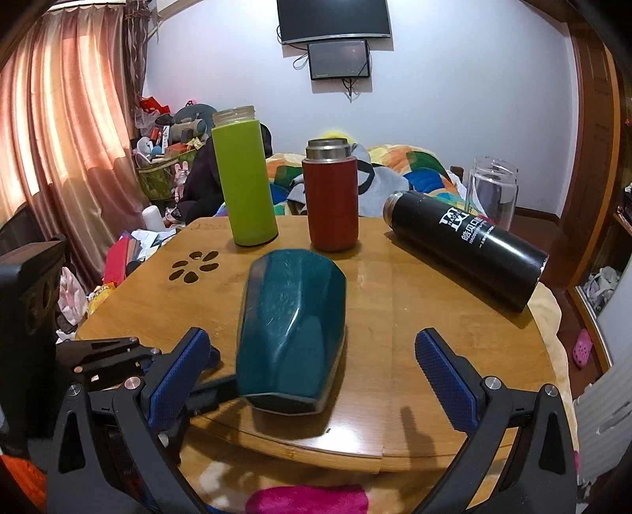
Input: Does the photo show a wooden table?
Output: yes
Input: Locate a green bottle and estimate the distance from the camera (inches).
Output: (243, 178), 10.9 inches
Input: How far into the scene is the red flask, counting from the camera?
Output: The depth is 10.0 inches.
